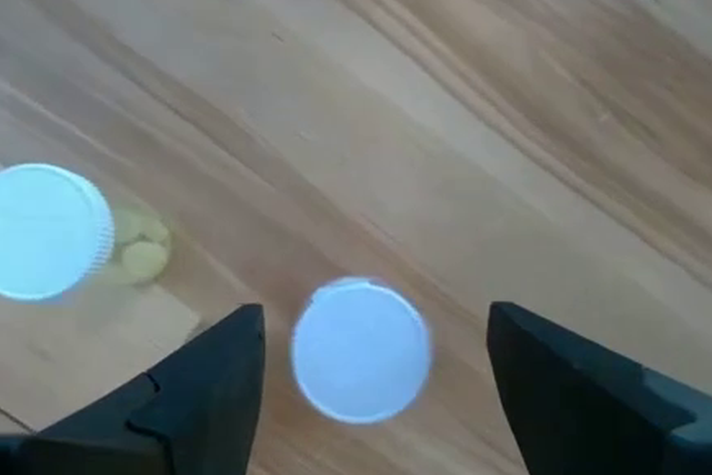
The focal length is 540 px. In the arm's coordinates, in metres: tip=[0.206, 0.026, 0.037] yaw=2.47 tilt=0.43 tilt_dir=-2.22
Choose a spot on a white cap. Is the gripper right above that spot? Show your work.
White cap: at (38, 221)
Where the gripper would land: (387, 324)
Error right in the image ≈ -0.066 m
Error up in the image ≈ 0.020 m
Image right, in the arm's axes = (cos(yaw), sin(yaw)) = (cos(2.47), sin(2.47)) = (-0.783, 0.622)
Image up, in the arm's axes = (-sin(yaw), cos(yaw)) = (-0.622, -0.783)
Move = error right · image right + error up · image up = -0.066 · (-0.783, 0.622) + 0.020 · (-0.622, -0.783) = (0.039, -0.057) m
New position = tip + move = (0.206, 0.026) + (0.039, -0.057) = (0.245, -0.031) m
Distance to move = √(0.039² + (-0.057)²) = 0.069 m
Lined up (within 0.02 m)? 0.069 ≥ 0.02, so no
